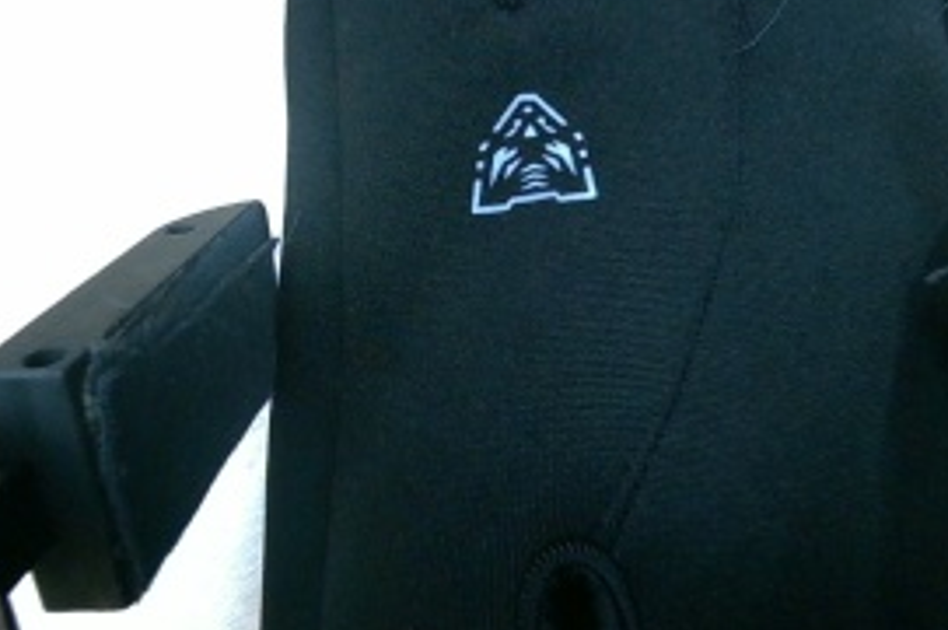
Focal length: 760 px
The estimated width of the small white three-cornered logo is 1.3 centimeters.
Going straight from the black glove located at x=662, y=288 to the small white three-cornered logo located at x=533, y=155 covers 2.3 centimeters.
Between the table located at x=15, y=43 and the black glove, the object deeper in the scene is the table.
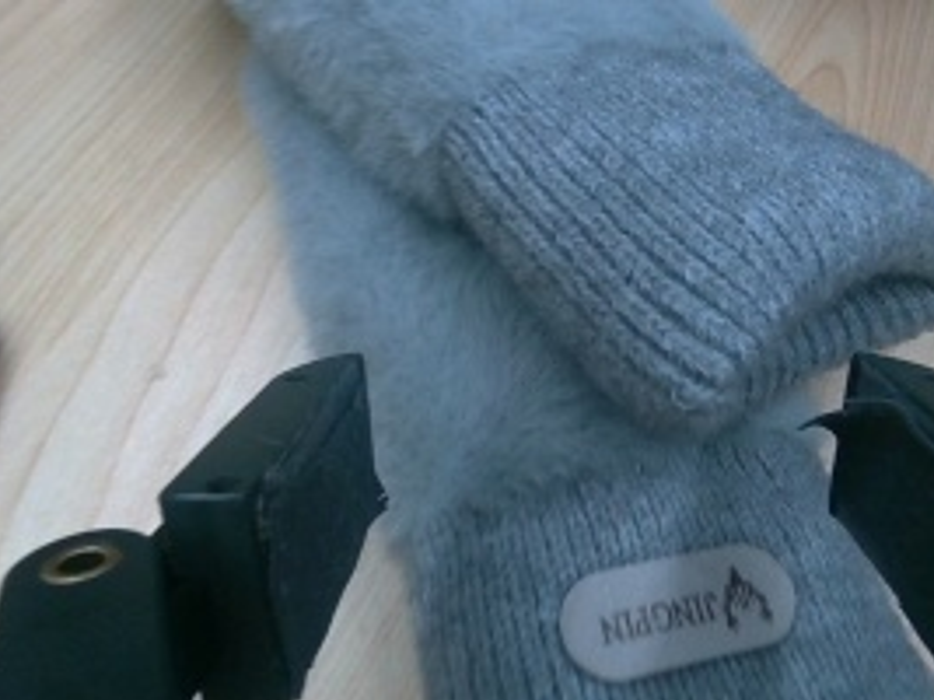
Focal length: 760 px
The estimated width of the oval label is 1.8 centimeters.
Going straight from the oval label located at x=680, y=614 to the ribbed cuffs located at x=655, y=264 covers 6.1 centimeters.
